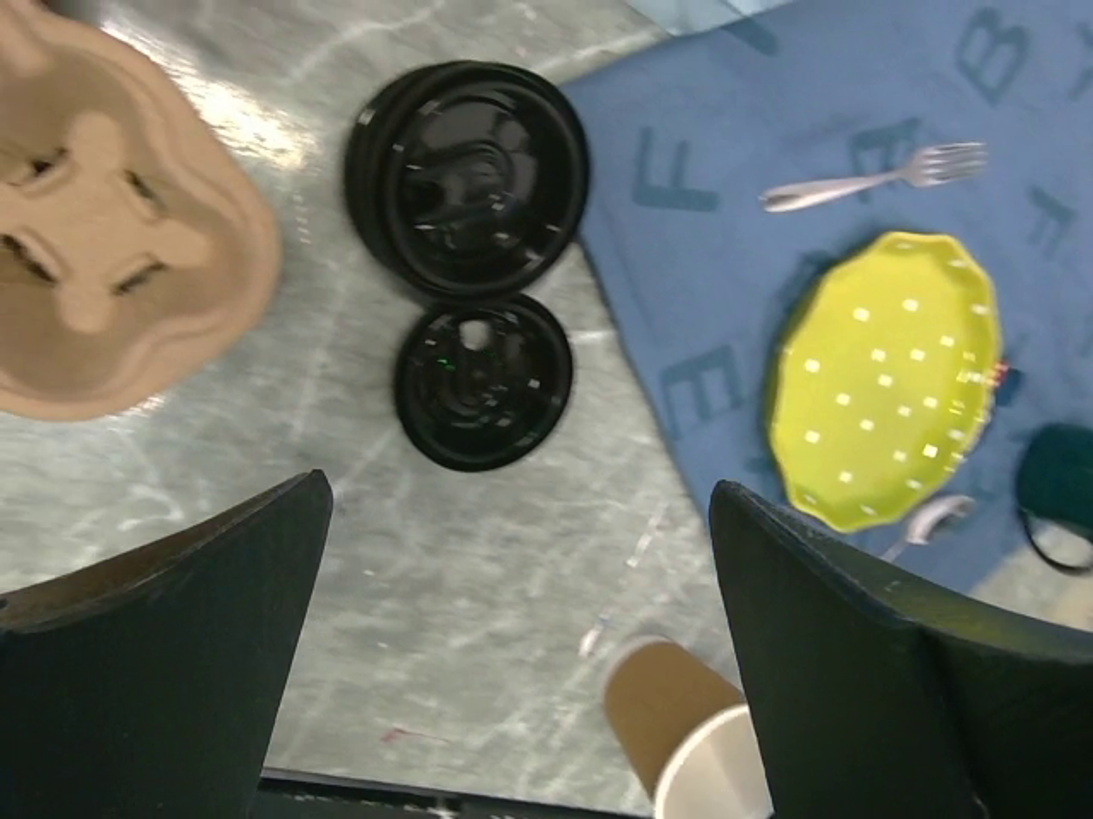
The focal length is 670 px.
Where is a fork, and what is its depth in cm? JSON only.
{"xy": [871, 174], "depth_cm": 39.5}
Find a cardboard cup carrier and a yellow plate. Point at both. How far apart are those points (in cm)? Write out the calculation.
Cardboard cup carrier: at (103, 238), depth ~ 23.1 cm
Yellow plate: at (885, 379), depth ~ 44.0 cm
Offset in the image plane ~ 38.2 cm
Depth offset = 44.0 - 23.1 = 20.9 cm
Total distance = sqrt(offset in the image plane**2 + depth offset**2) = sqrt(38.2**2 + 20.9**2) = 43.5 cm
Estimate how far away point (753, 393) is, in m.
0.402
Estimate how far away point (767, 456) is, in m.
0.420
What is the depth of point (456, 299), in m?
0.267
